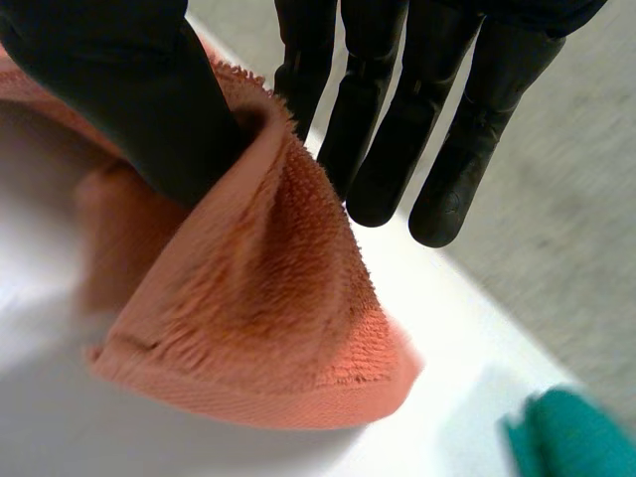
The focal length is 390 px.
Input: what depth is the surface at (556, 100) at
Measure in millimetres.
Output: approximately 491 millimetres
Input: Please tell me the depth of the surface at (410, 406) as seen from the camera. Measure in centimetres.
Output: approximately 22.8 centimetres
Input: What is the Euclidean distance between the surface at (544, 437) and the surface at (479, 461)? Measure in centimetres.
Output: approximately 6.1 centimetres
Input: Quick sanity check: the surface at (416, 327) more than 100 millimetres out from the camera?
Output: yes
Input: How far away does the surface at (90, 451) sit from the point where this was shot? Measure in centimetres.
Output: approximately 11.2 centimetres
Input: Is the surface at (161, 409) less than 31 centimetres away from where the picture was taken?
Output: yes
